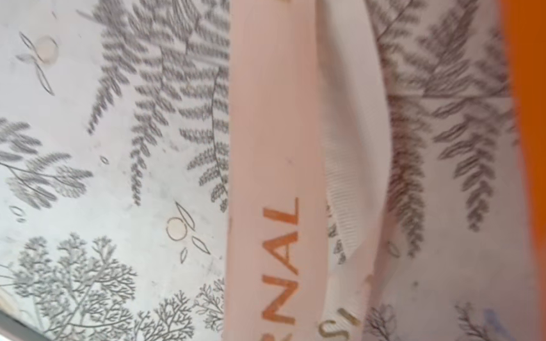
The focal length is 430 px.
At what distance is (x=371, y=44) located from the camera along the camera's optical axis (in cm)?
13.6

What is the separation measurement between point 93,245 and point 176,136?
0.047 meters

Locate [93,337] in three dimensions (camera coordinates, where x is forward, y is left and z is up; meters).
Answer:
(0.141, 0.064, -0.056)

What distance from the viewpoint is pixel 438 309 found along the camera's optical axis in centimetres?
13.3

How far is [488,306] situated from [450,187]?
1.34 inches

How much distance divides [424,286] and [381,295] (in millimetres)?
12

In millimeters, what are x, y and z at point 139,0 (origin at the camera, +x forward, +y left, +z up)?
(143, 44, 51)

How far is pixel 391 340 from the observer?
0.437 ft

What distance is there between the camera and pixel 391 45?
0.136 metres

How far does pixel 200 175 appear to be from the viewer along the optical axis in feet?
0.459

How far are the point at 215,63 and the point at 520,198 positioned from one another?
9.5cm

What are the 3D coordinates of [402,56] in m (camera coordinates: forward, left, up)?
(0.136, -0.035, 0.029)

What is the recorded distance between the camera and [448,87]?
135 mm

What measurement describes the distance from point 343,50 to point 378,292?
0.068 metres

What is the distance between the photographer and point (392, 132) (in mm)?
135

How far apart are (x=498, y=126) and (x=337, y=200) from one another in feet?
0.152

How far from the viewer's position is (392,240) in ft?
0.441

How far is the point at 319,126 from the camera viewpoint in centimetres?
13.7
